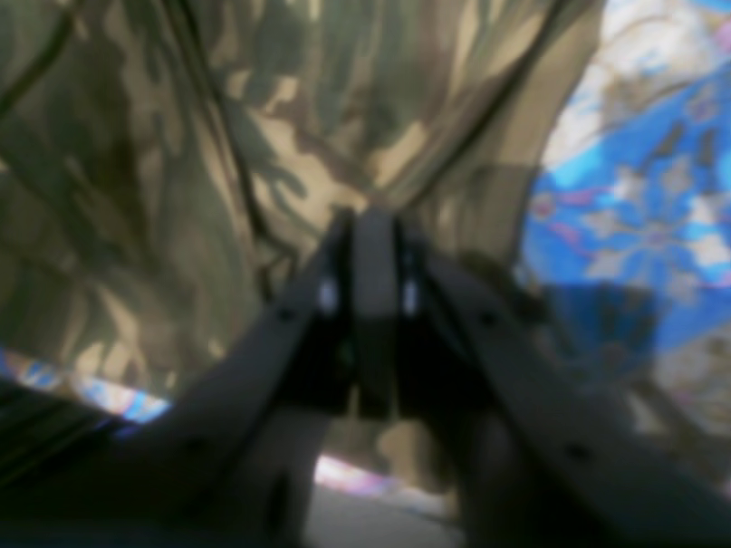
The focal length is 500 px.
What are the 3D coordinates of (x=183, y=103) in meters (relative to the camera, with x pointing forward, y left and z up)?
(0.200, 0.072, 0.068)

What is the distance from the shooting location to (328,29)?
0.634ft

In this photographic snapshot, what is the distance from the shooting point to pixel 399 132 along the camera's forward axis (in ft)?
0.632

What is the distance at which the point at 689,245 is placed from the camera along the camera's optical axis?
193mm

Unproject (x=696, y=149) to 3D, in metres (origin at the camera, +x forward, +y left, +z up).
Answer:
(0.187, -0.129, 0.049)

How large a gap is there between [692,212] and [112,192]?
0.228 metres

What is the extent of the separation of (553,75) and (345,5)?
85 millimetres

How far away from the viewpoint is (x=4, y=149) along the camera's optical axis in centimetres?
18.8

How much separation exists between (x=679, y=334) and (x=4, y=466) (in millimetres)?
382

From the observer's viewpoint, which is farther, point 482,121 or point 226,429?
point 482,121

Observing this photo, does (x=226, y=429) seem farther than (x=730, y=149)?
No

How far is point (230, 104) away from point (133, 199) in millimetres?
54

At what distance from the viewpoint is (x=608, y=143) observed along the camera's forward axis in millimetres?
192

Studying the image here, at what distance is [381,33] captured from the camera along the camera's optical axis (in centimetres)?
18.9

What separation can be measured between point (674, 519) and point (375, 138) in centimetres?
16.8

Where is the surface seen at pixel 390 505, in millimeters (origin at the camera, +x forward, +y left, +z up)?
(223, -12, -104)

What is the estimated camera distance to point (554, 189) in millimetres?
197

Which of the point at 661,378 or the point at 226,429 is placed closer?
the point at 226,429

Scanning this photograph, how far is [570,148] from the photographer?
195mm

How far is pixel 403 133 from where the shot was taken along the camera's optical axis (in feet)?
0.632

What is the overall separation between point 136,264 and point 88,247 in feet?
0.061
